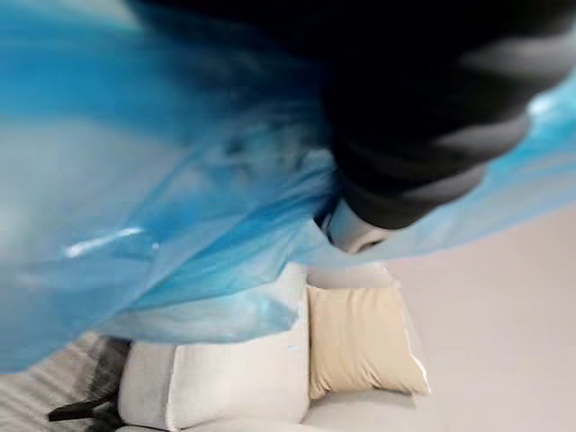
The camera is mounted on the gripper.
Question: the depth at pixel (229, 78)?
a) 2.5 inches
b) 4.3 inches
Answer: a

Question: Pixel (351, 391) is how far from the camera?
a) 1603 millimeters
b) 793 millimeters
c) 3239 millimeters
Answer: b

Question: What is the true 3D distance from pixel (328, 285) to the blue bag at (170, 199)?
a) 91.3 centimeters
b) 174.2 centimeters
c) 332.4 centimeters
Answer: a

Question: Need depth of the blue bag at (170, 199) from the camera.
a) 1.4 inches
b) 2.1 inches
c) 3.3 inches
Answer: c

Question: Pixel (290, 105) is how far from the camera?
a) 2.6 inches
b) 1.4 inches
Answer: a

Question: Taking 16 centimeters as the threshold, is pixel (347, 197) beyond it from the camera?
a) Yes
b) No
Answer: b

